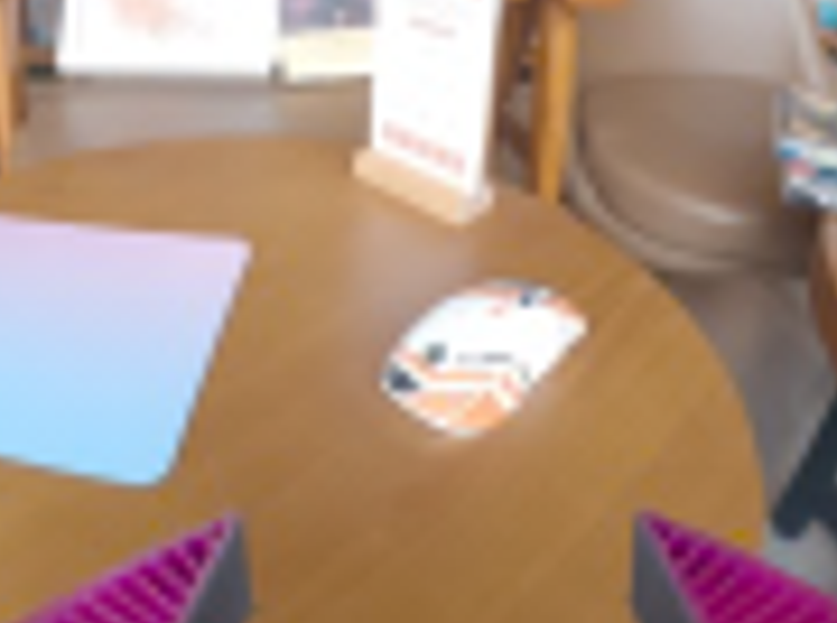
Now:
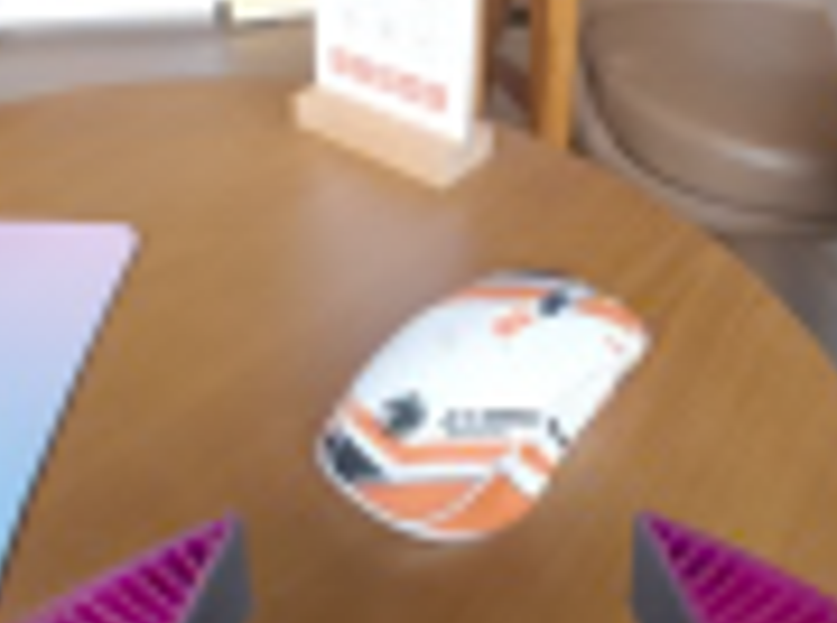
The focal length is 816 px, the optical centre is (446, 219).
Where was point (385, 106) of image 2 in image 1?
[420, 166]
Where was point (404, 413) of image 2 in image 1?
[433, 353]
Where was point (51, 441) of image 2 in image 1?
[202, 372]
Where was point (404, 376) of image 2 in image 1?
[433, 333]
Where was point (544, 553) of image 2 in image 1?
[511, 444]
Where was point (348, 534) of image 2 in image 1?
[395, 428]
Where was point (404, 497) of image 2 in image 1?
[430, 402]
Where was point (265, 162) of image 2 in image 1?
[333, 202]
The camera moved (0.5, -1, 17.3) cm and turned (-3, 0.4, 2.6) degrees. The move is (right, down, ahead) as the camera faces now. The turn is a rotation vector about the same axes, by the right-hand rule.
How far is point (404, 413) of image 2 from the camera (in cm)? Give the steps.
Match in image 1: (433, 353)
Lens distortion: small
Without the rotation = (433, 353) rotated by (3, -0.4, -2.6) degrees = (433, 310)
Disparity in y = 310 - 413 = -103 px
Pixels from centre = 310 - 219 = 91 px
Depth = (focal length * move down - pixels from centre * move ahead) / disparity = (816 * (-1) - 91 * 17.3) / (-103) = (-816 - 1574.3) / (-103) = -2390.3 / (-103) = 23.2 cm
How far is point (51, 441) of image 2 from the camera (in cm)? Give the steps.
Match in image 1: (202, 372)
Lens distortion: too large to triangulate
Depth ≈ 24.9 cm
